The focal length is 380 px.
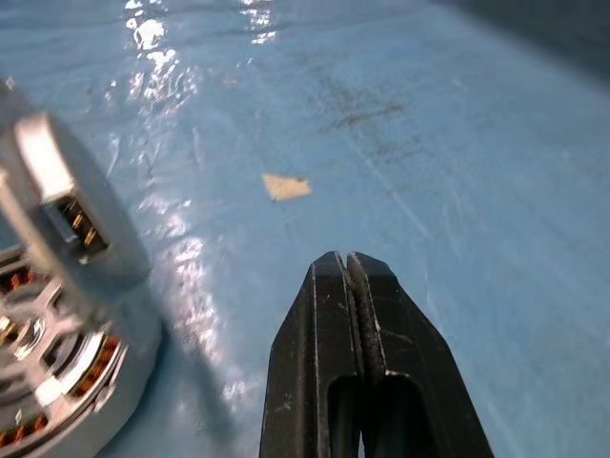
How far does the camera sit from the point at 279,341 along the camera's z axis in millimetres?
74

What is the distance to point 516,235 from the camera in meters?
0.207

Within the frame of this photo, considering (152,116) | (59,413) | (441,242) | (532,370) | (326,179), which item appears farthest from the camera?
(152,116)

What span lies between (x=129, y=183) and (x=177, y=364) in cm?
13.2

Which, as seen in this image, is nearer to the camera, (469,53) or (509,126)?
(509,126)

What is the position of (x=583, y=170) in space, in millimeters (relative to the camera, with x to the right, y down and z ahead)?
(177, -39, 237)

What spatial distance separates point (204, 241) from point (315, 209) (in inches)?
2.63

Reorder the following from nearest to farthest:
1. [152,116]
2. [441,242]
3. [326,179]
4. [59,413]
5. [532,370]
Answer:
[59,413], [532,370], [441,242], [326,179], [152,116]

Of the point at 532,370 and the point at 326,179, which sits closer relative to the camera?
the point at 532,370

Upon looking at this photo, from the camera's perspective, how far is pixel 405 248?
0.204 meters

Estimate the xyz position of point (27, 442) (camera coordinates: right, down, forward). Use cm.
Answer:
(-8.8, 6.7, 11.9)

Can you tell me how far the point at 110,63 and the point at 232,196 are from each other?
243mm

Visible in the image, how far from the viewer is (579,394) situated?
15.4cm

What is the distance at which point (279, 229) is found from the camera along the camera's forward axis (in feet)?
0.707

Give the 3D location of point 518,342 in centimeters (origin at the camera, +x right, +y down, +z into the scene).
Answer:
(9.7, 5.0, 16.9)

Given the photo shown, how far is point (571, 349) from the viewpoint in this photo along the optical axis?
0.546 ft

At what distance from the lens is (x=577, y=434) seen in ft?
0.478

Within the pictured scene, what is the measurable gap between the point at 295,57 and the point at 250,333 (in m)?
0.281

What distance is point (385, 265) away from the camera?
3.45 inches

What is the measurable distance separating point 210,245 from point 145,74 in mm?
225

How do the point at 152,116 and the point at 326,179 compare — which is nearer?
the point at 326,179

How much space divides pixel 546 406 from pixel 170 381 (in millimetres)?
157

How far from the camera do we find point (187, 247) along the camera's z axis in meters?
0.210
